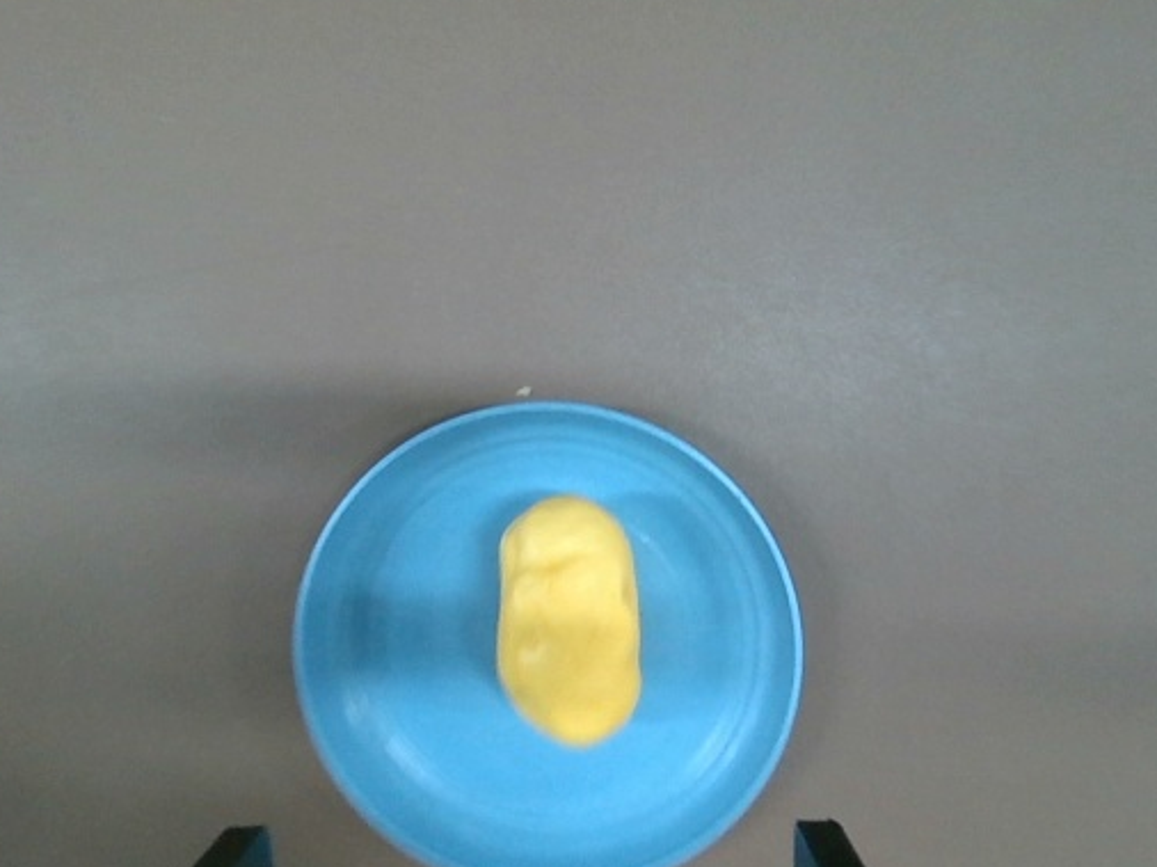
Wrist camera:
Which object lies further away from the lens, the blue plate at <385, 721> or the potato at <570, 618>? The blue plate
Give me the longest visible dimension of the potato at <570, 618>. 92 mm
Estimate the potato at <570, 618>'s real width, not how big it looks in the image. 51 mm
